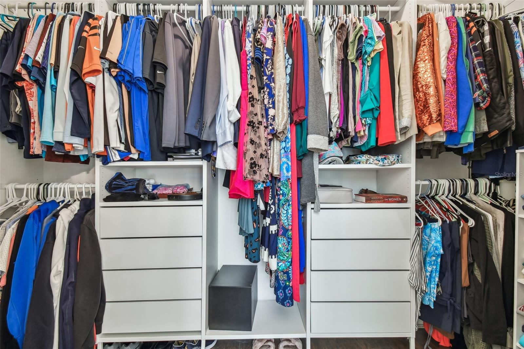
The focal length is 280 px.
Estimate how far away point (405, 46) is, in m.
1.459
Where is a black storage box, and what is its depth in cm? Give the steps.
Location: (233, 298)
Edge pixels: (226, 329), (240, 265)
Span in the image = √((240 - 226)² + (329 - 265)²) = 66 px
Physical span ≈ 36.0 cm
Distance = focal length × physical span / span in the image = 280 × 36.0 / 66 = 152.7 cm
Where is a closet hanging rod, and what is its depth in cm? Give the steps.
Location: (70, 187)
Edge pixels: (3, 188), (95, 185)
Span in the image = √((95 - 3)² + (188 - 185)²) = 92 px
Physical span ≈ 52.2 cm
Distance = focal length × physical span / span in the image = 280 × 52.2 / 92 = 158.9 cm
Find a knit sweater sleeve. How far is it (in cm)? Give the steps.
Location: (315, 99)
Edge pixels: (306, 20), (319, 151)
Span in the image = √((319 - 306)² + (151 - 20)²) = 132 px
Physical span ≈ 65.7 cm
Distance = focal length × physical span / span in the image = 280 × 65.7 / 132 = 139.4 cm
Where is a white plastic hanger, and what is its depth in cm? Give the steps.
Location: (426, 206)
Edge pixels: (419, 186), (441, 225)
Span in the image = √((441 - 419)² + (225 - 186)²) = 45 px
Physical span ≈ 26.1 cm
Distance = focal length × physical span / span in the image = 280 × 26.1 / 45 = 162.4 cm
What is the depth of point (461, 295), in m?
1.457
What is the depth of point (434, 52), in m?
1.438
